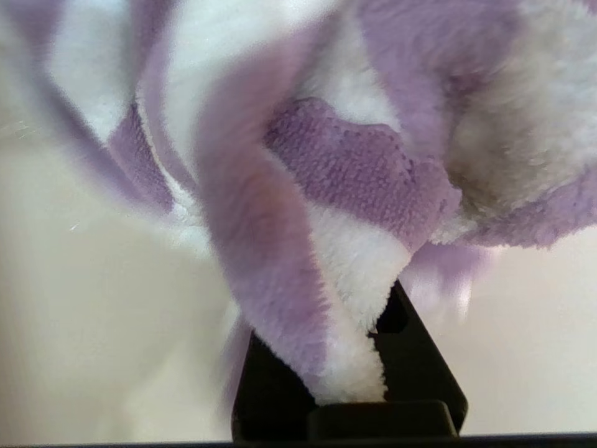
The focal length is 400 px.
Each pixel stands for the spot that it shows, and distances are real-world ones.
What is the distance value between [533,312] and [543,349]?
0.021 meters

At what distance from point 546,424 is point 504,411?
25 millimetres

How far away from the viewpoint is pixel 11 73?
0.475ft

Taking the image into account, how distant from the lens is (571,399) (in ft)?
0.655

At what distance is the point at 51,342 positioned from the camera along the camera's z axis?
0.173 metres

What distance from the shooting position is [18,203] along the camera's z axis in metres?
0.158

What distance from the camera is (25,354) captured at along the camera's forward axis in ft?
0.571

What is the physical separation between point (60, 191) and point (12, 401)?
10.3cm

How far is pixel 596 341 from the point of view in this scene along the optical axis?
193mm

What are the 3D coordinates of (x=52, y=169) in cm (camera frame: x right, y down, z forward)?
(-9.7, -2.1, 15.6)

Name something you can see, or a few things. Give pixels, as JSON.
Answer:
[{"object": "towel", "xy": [363, 168]}]

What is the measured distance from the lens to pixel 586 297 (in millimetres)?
187

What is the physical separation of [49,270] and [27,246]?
13mm

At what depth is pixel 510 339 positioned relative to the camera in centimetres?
19.0

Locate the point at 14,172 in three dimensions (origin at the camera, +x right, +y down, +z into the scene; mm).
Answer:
(-112, -20, 155)
